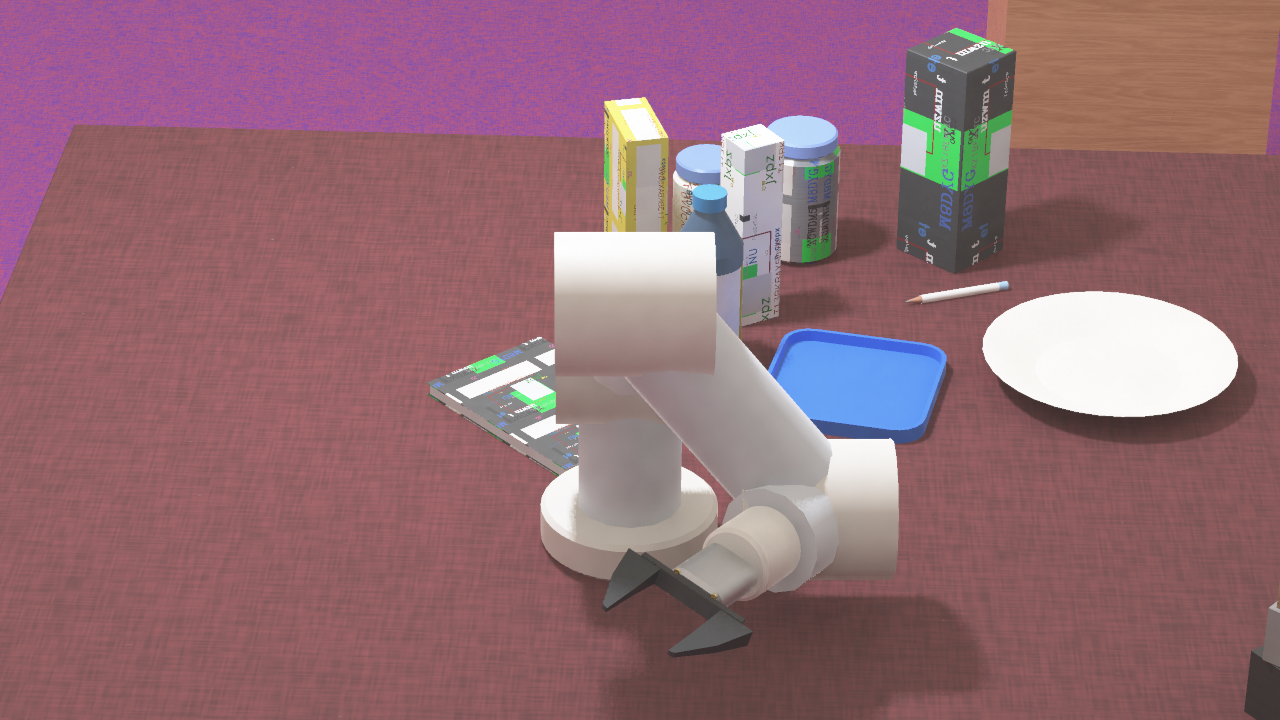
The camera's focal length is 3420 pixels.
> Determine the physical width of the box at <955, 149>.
0.1 meters
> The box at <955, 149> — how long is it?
0.2 meters
